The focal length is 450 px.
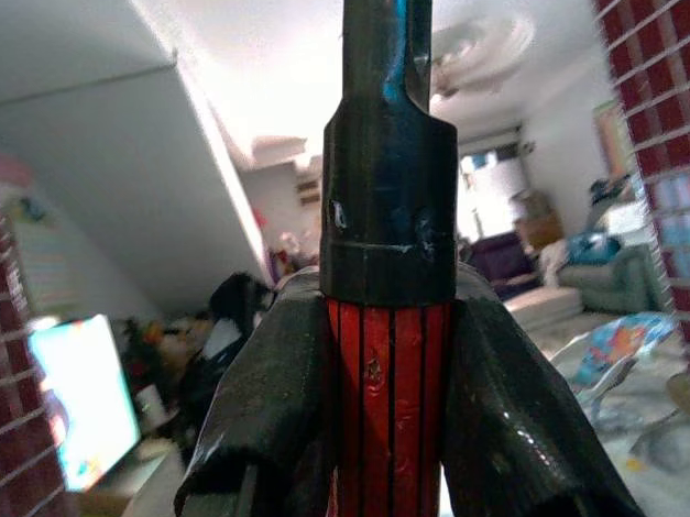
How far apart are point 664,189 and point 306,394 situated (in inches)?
28.70

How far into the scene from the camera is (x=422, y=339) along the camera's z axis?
0.228 ft

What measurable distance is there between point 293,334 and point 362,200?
0.023 meters

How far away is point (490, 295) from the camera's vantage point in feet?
0.243

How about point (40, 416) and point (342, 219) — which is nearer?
point (342, 219)

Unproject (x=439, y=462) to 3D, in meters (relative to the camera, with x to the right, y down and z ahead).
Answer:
(0.016, 0.035, 0.075)

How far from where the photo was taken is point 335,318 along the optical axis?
73 mm

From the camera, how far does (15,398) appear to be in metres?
0.524

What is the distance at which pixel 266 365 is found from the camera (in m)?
0.062

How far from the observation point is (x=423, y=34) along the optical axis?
6.8cm

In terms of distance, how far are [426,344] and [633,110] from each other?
2.399 feet

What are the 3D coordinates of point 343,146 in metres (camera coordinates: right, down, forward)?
(0.000, -0.017, 0.068)

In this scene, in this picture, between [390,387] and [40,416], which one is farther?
[40,416]

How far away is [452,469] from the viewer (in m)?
0.066

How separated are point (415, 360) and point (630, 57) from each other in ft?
2.422

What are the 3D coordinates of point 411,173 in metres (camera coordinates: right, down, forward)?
(0.010, -0.013, 0.066)

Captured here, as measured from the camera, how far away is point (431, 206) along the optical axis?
0.068 meters

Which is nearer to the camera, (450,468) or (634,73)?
(450,468)

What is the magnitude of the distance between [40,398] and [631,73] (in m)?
0.908

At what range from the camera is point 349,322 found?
0.232 ft

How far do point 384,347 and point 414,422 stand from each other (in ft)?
0.046
